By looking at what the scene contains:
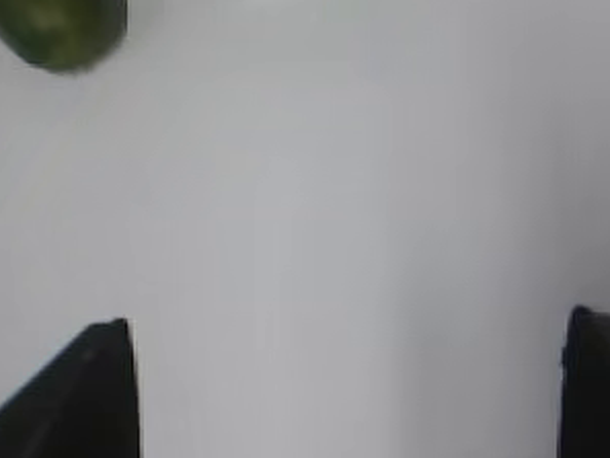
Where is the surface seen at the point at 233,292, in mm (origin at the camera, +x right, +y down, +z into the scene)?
(-24, 21, 344)

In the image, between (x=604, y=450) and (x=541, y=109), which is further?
(x=541, y=109)

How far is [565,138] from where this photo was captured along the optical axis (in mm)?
339

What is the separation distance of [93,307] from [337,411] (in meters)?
0.092

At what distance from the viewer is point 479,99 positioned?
349 millimetres

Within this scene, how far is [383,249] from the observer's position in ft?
1.112

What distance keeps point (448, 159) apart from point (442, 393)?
0.080 m

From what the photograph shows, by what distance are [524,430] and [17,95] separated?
0.719 ft

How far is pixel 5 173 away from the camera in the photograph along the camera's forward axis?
0.372 meters

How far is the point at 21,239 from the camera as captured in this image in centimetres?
36.3

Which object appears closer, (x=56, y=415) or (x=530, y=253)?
(x=56, y=415)

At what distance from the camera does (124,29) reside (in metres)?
0.382

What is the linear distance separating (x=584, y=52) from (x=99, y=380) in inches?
11.12

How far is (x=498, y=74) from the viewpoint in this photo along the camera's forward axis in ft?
1.151

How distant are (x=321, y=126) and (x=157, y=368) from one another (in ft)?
0.330

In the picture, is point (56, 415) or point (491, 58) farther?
point (491, 58)

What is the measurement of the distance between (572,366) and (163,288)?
25.0 centimetres

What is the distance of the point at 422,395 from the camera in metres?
0.323

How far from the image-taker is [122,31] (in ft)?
1.248

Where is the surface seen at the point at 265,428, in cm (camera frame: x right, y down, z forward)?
(-1.2, 6.4, 32.8)

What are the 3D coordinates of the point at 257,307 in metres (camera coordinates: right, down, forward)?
(-0.016, 0.026, 0.340)
